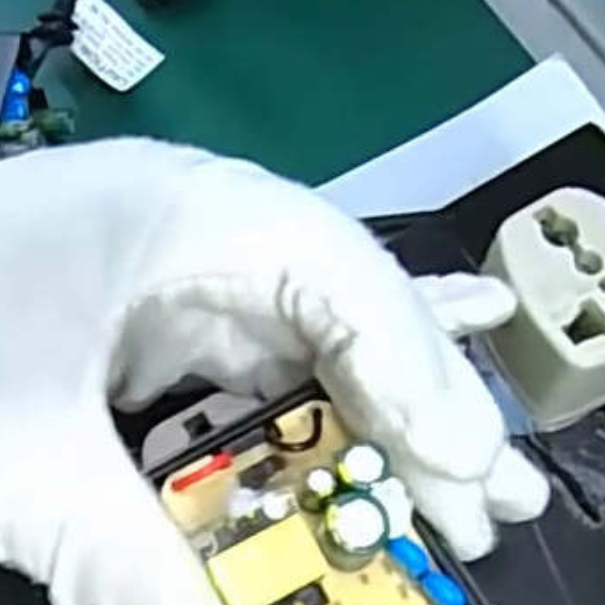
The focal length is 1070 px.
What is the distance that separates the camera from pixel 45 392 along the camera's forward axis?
0.166 metres

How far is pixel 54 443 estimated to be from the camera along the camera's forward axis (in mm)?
165

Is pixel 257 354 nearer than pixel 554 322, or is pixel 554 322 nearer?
pixel 257 354

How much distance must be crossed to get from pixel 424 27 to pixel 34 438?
11.20 inches

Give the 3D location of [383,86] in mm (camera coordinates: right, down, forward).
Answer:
(30, -82, 416)

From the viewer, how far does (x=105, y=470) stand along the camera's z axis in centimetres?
16.4

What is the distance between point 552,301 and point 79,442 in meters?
0.102

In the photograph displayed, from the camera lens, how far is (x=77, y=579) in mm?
161

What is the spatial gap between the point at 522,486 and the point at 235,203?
0.070 metres

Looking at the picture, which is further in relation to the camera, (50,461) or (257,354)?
(257,354)

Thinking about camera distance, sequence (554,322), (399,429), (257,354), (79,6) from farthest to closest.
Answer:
(79,6) → (554,322) → (257,354) → (399,429)

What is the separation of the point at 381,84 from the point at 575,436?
0.699ft

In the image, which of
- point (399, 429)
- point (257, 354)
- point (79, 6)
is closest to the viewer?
point (399, 429)

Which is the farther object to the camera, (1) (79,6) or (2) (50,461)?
(1) (79,6)

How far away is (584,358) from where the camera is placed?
0.703 ft

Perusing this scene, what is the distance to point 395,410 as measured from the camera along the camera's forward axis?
155 mm

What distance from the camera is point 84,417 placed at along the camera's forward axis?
166 mm

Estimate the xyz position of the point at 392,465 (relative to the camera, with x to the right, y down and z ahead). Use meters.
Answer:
(0.014, 0.025, 0.166)

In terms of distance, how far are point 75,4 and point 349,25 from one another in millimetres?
110

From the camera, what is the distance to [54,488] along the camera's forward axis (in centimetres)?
16.3

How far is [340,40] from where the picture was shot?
402 millimetres

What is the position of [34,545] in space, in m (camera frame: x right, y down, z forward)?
(-0.042, 0.038, 0.164)

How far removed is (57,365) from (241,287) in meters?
0.032
